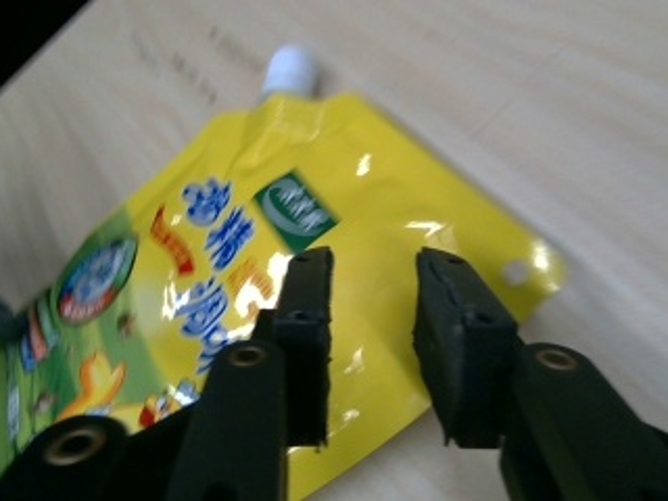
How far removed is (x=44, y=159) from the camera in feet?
0.845

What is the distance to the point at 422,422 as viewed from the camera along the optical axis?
0.135 metres

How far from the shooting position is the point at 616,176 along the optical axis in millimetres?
138

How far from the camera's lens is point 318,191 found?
0.158 m

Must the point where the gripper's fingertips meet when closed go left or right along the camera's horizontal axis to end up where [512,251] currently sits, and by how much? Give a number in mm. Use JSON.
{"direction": "right", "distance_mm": 45}

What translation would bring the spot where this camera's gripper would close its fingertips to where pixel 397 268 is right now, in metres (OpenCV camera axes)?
(0.011, -0.001, 0.024)

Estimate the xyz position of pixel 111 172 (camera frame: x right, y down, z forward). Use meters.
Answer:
(-0.114, -0.040, 0.231)

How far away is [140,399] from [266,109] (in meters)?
0.115

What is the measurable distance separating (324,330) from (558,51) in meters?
0.146

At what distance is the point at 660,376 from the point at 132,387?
15.5 cm

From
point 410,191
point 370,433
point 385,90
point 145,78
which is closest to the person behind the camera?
point 370,433

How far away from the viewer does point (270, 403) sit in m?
0.059

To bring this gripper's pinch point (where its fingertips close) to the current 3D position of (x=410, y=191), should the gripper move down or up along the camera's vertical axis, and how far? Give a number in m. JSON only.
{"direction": "up", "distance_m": 0.026}

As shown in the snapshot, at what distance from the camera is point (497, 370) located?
7.2 cm

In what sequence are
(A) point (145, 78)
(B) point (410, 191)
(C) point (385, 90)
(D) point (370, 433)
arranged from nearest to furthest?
(D) point (370, 433) < (B) point (410, 191) < (C) point (385, 90) < (A) point (145, 78)

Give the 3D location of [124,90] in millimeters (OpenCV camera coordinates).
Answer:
(-117, -89, 251)

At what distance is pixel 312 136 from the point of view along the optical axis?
6.64 inches

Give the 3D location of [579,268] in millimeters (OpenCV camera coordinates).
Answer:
(72, 5, 133)

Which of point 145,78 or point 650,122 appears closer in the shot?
point 650,122

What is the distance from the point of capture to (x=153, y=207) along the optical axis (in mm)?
188

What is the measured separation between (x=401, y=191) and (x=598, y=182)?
0.196 feet

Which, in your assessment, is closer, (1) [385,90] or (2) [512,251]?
(2) [512,251]

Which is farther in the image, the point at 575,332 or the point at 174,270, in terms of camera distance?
the point at 174,270

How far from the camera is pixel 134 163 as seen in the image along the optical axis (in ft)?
0.741

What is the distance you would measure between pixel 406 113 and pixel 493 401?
128mm

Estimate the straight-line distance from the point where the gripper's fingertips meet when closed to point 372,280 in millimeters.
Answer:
25
